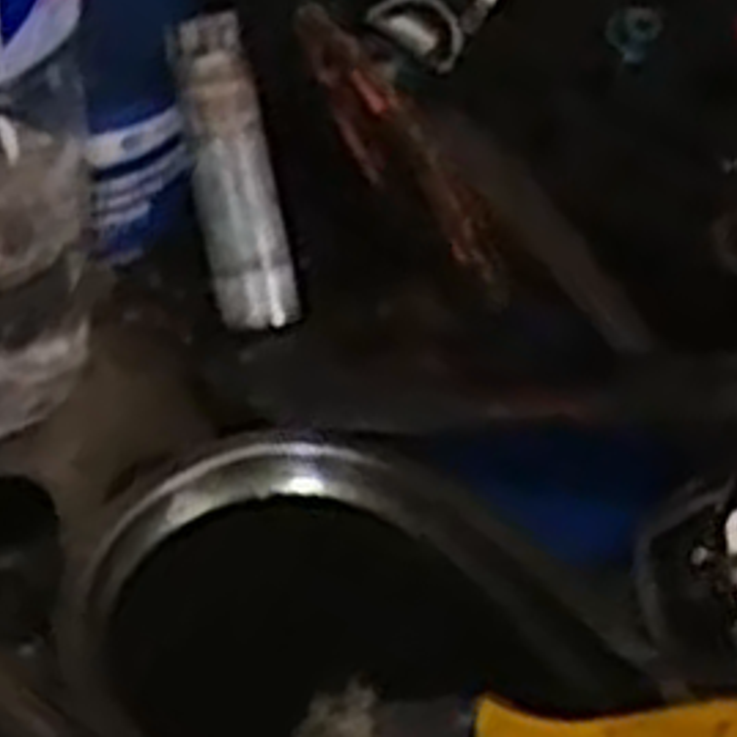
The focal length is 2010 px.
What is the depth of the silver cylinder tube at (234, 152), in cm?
72.7
